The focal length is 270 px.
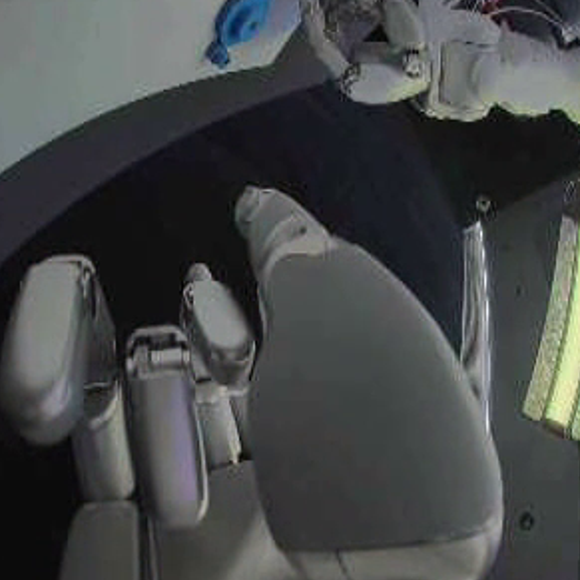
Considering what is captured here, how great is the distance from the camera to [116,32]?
129mm

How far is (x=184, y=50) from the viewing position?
7.90 inches

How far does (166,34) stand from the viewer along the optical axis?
0.553 ft

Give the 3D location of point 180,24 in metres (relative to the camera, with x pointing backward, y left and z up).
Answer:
(-0.171, 0.089, 0.177)

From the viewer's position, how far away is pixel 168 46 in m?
0.18

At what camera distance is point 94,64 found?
0.441 feet

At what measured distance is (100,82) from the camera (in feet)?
0.50

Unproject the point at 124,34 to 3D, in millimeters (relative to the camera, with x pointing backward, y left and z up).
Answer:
(-136, 116, 146)

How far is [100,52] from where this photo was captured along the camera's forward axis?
0.13 m

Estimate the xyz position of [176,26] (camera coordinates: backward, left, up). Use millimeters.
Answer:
(-169, 92, 174)

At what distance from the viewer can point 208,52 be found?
0.23 metres

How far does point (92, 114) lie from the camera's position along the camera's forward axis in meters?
0.17
